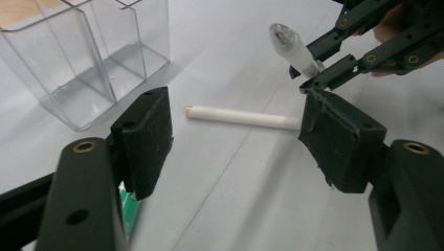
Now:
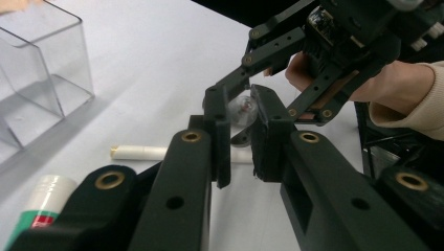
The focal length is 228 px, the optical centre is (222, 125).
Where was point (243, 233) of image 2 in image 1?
[309, 198]
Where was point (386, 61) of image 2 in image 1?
moved
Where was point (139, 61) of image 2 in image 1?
[208, 29]
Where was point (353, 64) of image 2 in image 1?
out of view
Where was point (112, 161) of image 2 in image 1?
[187, 119]
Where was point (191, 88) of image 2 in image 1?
[258, 56]
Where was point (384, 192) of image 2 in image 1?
on the gripper
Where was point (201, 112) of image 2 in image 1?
[268, 80]
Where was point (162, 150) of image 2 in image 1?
[232, 112]
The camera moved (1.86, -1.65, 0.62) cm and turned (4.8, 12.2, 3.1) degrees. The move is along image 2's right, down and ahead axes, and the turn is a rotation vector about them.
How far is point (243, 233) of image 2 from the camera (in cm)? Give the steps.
In image 1: (309, 198)
Lens distortion: small
With the camera's turn undone = (309, 198) rotated by (-4.8, -12.2, -3.1) degrees = (263, 211)
Parallax in y = 211 - 233 = -22 px
Pixels from centre = 211 - 125 = 86 px
Depth = (focal length · move down - pixels from centre · move ahead) / parallax = (228 · (-1.65) - 86 · 0.62) / (-22) = (-376.2 - 53.32) / (-22) = -429.52 / (-22) = 19.5 cm
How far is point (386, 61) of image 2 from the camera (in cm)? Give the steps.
In image 1: it moved, so can't triangulate
Depth by eye ≈ 15.1 cm
